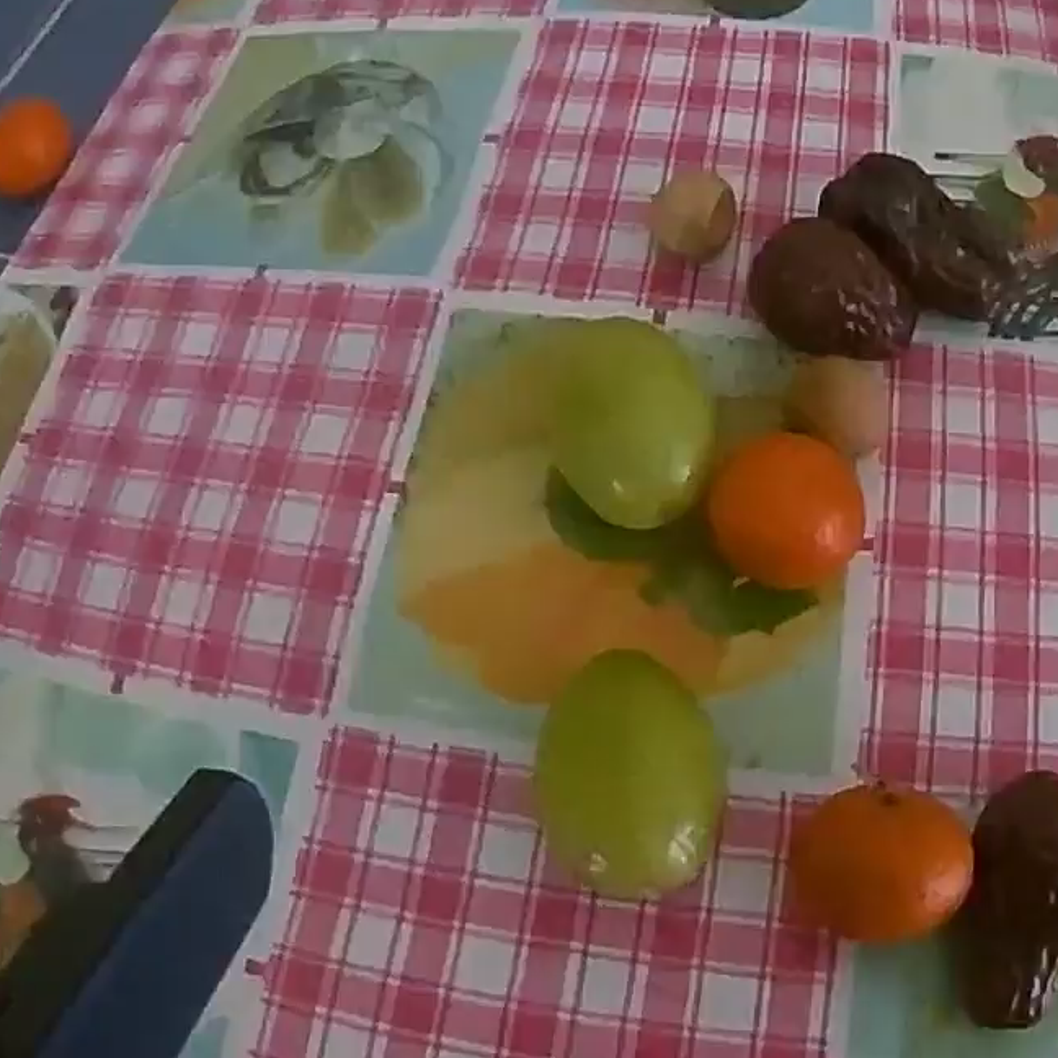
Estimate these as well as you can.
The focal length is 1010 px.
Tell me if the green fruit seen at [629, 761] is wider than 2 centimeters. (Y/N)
Y
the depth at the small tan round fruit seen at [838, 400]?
24 centimeters
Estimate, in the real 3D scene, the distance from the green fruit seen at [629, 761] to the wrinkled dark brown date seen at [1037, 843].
8 centimeters
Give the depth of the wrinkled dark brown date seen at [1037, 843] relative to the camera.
19 centimeters
